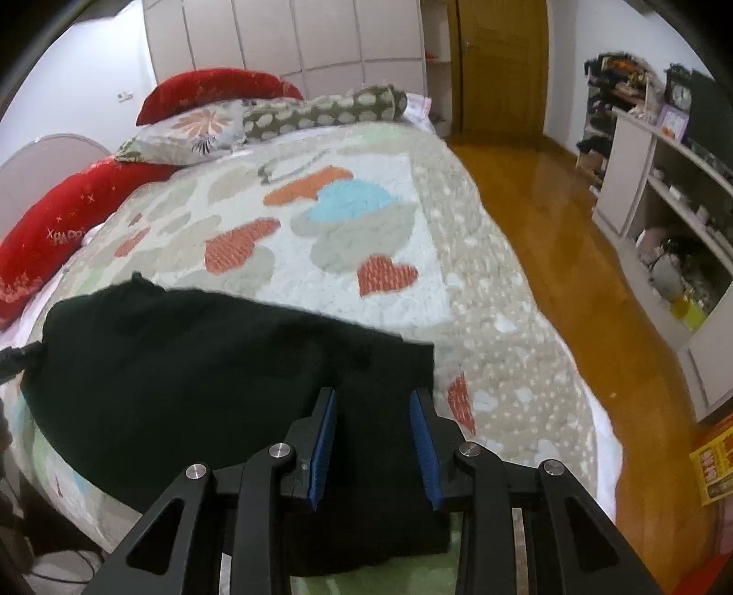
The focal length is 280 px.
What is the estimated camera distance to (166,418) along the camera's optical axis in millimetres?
126

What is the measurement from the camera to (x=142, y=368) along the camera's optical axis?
150mm

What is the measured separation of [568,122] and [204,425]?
2.998 metres

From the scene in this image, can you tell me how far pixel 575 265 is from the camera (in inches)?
37.73

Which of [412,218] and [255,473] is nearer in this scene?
[255,473]

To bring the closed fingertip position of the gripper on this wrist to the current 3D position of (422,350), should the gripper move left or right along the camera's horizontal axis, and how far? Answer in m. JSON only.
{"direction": "right", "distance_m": 0.027}

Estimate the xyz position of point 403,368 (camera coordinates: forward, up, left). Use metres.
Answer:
(0.138, -0.021, -0.018)

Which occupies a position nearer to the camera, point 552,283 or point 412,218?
point 412,218

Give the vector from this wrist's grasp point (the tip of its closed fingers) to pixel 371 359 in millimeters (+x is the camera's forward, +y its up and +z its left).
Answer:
(14, 19, -1)

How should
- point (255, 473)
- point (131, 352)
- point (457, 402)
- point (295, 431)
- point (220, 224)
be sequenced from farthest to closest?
point (220, 224) > point (131, 352) > point (457, 402) > point (295, 431) > point (255, 473)

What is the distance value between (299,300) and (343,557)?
16.5 cm

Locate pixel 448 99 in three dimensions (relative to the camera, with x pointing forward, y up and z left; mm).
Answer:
(1862, 2037, -720)

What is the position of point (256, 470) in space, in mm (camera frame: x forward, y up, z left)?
(65, -39, 30)

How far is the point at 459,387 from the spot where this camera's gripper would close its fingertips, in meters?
0.051

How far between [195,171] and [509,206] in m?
1.401

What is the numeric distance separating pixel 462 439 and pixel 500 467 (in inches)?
0.73

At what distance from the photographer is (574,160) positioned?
1.624 meters

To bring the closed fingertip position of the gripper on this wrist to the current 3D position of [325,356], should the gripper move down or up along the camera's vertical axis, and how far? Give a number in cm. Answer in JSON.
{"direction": "up", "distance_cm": 2.0}

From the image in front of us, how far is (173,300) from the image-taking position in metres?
0.186

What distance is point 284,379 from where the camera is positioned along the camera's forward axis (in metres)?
0.140

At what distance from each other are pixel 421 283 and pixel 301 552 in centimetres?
18.0

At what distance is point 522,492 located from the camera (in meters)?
0.061

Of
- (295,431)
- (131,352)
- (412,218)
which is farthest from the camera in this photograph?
(412,218)

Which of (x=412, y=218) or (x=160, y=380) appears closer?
(x=160, y=380)

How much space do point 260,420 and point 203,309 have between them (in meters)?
0.105

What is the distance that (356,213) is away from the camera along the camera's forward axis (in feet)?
0.853

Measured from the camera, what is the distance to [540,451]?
11.2 centimetres
